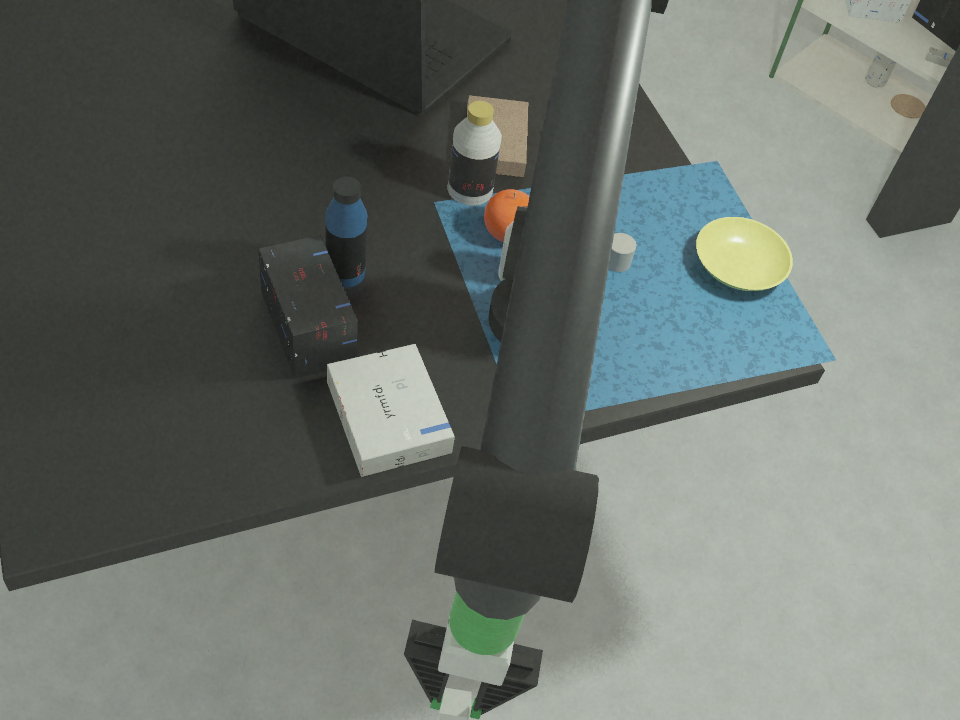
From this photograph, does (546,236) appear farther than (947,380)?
No

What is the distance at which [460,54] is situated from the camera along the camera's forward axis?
1.596 m

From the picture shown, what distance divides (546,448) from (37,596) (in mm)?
1388

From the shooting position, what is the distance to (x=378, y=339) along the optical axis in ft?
4.247

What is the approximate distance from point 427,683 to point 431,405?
15.03 inches

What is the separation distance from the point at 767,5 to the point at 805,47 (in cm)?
18.1

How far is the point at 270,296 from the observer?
1261 mm

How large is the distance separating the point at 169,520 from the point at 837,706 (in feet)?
3.975

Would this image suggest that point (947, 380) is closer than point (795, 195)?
Yes

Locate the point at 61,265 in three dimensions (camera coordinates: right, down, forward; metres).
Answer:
(-0.481, -0.109, 1.310)

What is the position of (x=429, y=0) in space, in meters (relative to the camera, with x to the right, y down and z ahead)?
(-0.074, -0.525, 1.663)

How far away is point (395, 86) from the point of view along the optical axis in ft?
4.958

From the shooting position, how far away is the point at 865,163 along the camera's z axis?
2.663 m

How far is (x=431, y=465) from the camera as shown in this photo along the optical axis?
1.201m

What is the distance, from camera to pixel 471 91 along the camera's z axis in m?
1.570

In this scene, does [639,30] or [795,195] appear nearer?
[639,30]

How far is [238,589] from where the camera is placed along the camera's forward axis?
1861 mm
